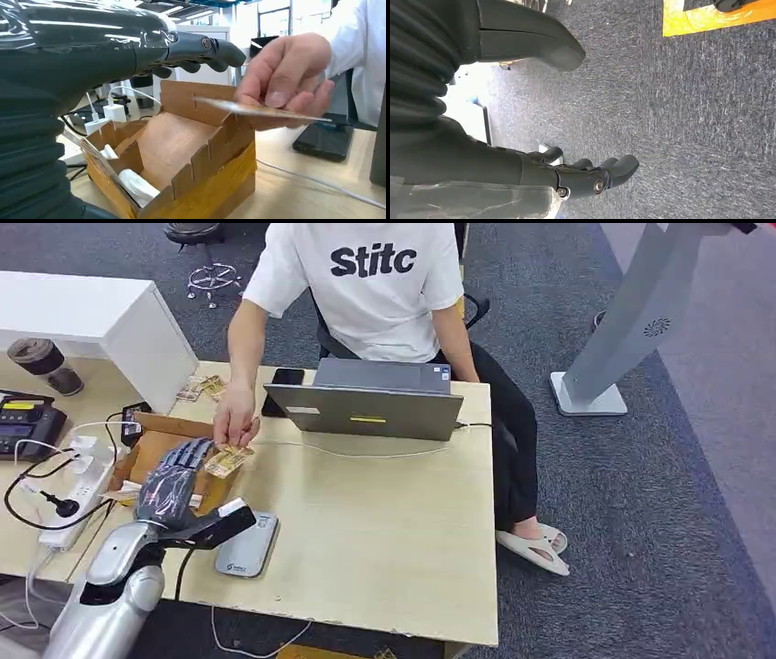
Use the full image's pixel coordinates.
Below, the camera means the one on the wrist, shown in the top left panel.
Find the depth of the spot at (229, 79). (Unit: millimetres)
583
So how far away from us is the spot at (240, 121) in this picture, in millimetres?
217
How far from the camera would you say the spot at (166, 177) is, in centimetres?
23.2
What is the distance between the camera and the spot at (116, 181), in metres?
0.189
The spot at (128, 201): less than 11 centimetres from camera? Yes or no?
No.
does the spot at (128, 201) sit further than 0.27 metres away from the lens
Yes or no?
No.
